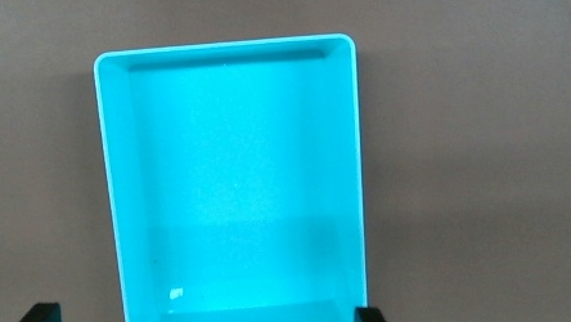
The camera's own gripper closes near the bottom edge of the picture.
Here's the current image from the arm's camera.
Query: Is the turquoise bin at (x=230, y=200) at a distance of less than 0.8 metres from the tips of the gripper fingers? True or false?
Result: true
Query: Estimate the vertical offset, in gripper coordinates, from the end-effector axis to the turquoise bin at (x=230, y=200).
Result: 0.061 metres down
